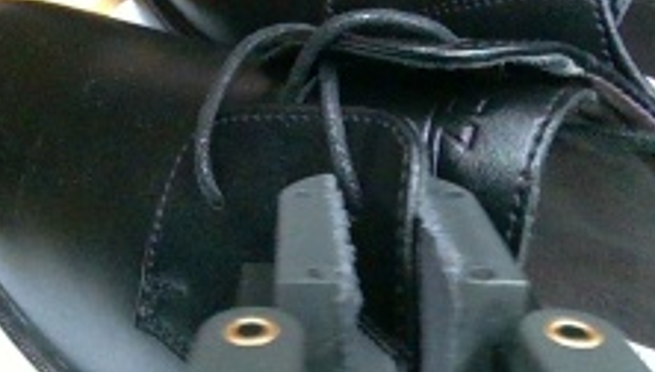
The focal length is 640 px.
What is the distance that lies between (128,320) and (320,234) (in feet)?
0.219

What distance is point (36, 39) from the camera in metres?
0.181

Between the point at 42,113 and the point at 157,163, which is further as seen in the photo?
the point at 42,113

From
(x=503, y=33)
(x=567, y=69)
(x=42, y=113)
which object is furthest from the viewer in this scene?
(x=42, y=113)

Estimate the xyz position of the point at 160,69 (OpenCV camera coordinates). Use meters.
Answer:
(-0.042, -0.029, 0.159)

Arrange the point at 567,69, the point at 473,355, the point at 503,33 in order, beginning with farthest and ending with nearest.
the point at 503,33, the point at 567,69, the point at 473,355

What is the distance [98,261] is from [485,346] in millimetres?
99

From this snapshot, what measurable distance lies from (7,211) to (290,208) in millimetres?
104

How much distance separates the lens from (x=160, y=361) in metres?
0.130

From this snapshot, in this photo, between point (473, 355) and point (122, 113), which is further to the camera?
point (122, 113)

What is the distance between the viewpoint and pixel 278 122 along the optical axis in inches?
4.47

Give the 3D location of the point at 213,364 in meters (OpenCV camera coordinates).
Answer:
(-0.011, 0.018, 0.064)

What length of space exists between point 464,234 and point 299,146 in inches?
1.42

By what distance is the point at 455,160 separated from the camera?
0.099 meters

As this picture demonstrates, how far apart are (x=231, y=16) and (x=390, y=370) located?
14.0 centimetres

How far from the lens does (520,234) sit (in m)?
0.093

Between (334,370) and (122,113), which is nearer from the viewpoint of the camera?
(334,370)

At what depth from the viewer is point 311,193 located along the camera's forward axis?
0.096 metres

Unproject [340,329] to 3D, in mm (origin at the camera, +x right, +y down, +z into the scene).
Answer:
(2, 17, 75)

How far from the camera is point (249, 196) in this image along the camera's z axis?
114mm

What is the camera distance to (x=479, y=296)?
0.075 meters

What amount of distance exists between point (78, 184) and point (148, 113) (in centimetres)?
2.5

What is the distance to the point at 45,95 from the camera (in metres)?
0.168
